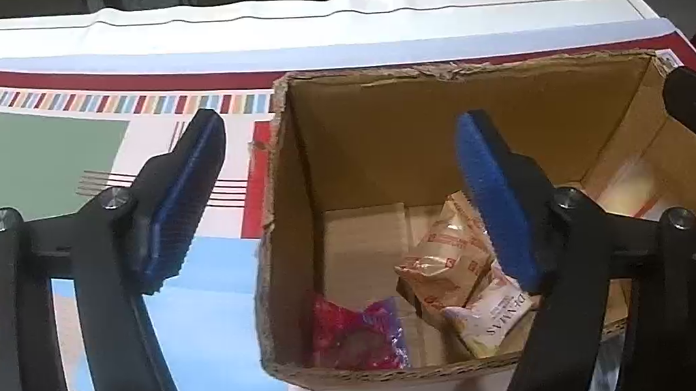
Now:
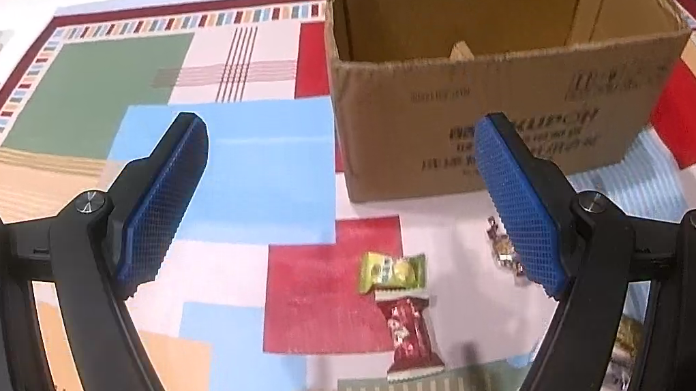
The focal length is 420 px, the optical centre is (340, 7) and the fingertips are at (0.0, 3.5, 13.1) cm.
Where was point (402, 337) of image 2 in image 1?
out of view
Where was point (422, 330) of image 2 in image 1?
out of view
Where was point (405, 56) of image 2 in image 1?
[385, 201]
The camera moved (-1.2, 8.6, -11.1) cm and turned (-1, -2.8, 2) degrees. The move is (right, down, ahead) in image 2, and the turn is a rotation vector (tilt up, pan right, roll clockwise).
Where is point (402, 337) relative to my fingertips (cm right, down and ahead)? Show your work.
Match in image 1: out of view, so can't triangulate
Depth by eye: about 19.2 cm
Right of the camera: about 3.7 cm
Down from the camera: about 19.8 cm
Offset = (right, down, depth) - fingertips = (3.7, 19.8, 19.2) - (0.0, 3.5, 13.1) = (3.7, 16.3, 6.1) cm
Between the fingers? no
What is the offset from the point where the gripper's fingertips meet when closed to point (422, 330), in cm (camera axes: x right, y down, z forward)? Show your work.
Match in image 1: out of view, so can't triangulate
Depth by eye: about 19.6 cm
Right of the camera: about 5.0 cm
Down from the camera: about 19.7 cm
Offset = (right, down, depth) - fingertips = (5.0, 19.7, 19.6) - (0.0, 3.5, 13.1) = (5.0, 16.2, 6.5) cm
Between the fingers? no
